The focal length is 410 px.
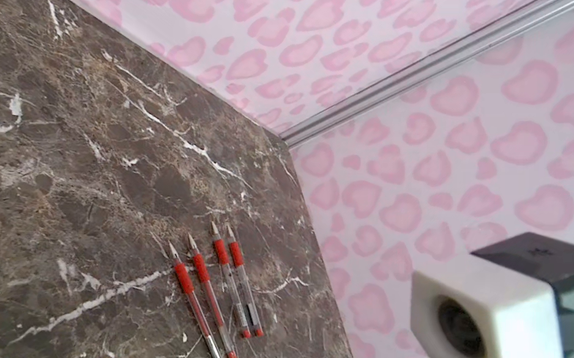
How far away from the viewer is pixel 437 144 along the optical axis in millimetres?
903

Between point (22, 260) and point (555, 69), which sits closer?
point (22, 260)

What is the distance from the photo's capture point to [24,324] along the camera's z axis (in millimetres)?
232

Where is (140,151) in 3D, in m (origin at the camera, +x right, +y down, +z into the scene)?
(-0.159, -0.029, 0.430)

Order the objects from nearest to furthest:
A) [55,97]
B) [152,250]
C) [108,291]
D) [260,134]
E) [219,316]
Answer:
[108,291], [55,97], [152,250], [219,316], [260,134]

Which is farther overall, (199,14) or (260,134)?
(260,134)

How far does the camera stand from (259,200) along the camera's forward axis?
689 millimetres

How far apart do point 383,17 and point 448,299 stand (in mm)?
662

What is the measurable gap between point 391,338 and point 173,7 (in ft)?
2.26

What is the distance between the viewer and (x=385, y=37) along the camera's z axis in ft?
2.63

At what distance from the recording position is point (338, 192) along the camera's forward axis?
0.95 m

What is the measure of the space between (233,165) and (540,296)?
0.53 meters

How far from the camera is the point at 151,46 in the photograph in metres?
0.56

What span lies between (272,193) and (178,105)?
25.7cm

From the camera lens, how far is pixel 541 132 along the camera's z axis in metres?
0.85

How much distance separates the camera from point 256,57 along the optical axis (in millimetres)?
702

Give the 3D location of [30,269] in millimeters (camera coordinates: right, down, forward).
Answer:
(-178, 60, 251)

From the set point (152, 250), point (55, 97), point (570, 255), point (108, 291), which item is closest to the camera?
point (570, 255)

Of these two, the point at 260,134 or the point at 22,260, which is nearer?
the point at 22,260

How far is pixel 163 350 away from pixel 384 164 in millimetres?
669

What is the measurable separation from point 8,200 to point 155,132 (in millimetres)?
233

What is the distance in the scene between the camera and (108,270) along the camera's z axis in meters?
0.32

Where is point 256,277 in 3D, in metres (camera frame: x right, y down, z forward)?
(-0.044, 0.128, 0.576)
